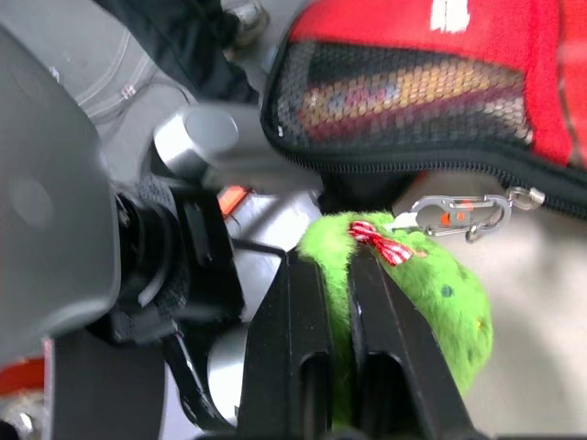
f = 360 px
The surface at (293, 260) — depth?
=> Somewhere near 3.2 inches.
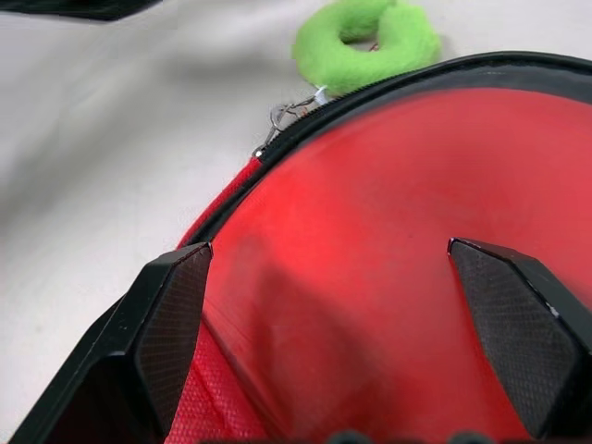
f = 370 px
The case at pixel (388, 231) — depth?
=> Somewhere near 4.4 inches.
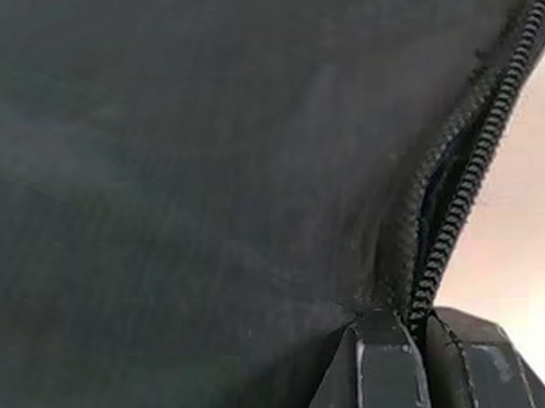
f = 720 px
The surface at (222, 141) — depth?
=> Somewhere near 4.9 inches.
